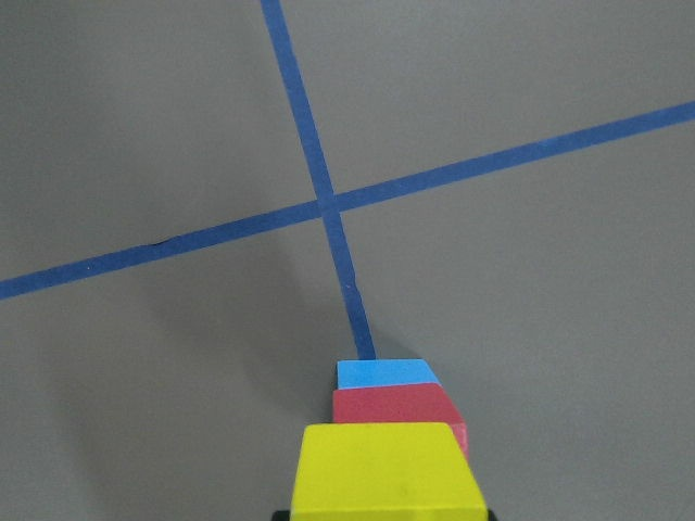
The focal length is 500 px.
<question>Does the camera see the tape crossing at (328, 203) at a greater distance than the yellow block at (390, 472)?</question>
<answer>Yes.</answer>
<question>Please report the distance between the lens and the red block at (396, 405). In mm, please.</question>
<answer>215 mm.</answer>
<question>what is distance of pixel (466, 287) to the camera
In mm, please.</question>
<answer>287 mm.</answer>
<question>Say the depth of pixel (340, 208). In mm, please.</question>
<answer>281 mm.</answer>
